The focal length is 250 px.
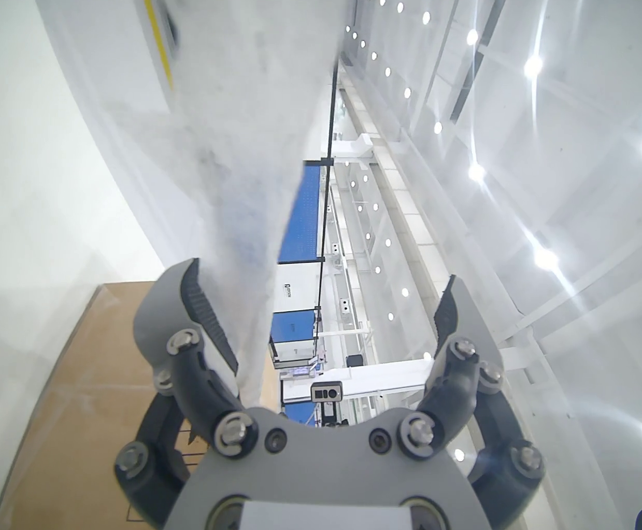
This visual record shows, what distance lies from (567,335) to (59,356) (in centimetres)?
485.4

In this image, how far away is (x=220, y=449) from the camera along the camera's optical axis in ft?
0.185

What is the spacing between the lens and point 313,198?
2.549 m

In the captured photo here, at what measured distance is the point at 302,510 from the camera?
4.7cm

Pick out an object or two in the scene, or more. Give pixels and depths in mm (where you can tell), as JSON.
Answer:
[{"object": "tape strip", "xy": [241, 199]}, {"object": "box", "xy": [84, 355], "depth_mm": 219}]

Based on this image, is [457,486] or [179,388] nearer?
[457,486]

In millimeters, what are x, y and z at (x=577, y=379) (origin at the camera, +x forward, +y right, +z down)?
(3002, 3493, 1570)

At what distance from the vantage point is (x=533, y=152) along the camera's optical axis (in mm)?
3558

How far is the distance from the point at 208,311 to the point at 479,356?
10.0 centimetres

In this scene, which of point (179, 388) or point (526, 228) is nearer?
point (179, 388)

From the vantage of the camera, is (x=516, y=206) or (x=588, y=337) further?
(x=516, y=206)

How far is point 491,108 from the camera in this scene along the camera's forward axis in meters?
4.171

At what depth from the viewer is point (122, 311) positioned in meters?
0.253

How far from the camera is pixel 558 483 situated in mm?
3120

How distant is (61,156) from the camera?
0.229 metres

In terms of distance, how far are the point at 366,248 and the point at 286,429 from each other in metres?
8.175

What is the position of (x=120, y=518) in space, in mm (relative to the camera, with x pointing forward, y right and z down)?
(144, -132, 165)

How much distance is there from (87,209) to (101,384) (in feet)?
0.604
